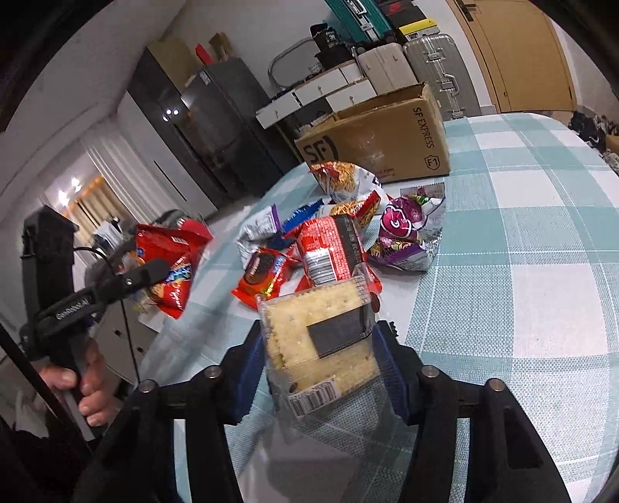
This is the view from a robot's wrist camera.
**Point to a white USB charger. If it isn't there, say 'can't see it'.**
can't see it

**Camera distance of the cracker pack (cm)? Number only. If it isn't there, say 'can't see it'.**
12.6

